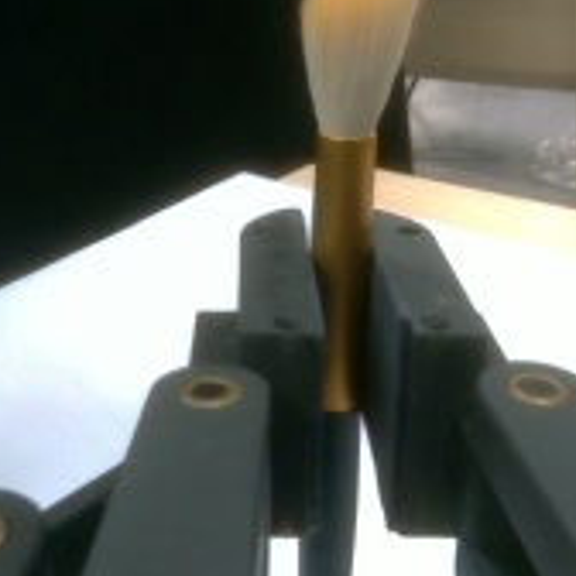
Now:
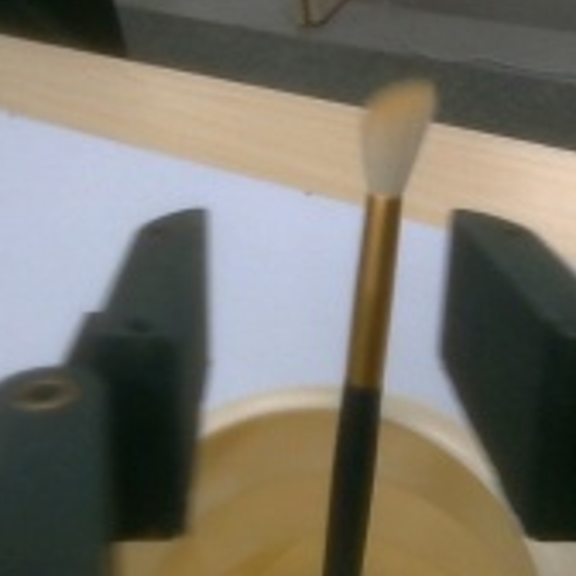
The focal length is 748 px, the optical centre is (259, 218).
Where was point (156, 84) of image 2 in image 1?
[523, 209]
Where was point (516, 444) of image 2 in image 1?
on the gripper
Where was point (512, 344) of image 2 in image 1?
on the gripper
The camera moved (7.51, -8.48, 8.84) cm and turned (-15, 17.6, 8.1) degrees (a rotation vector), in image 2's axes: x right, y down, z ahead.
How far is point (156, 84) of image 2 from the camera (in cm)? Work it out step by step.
In image 1: (523, 209)
Lens distortion: small
With the camera's turn undone = (523, 209) rotated by (15, -17.6, -8.1) degrees = (271, -8)
Parallax in x = 271 − 156 = 115 px
Pixels from centre = 271 − 259 = 12 px
Depth = (focal length × move right − pixels from centre × move ahead) / parallax = (748 × 7.51 − 12 × 8.84) / 115 = (5617.48 − 106.08) / 115 = 5511.4 / 115 = 47.9 cm
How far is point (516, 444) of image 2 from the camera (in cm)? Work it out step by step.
In image 1: it moves with the camera, so can't triangulate
Depth ≈ 8.1 cm
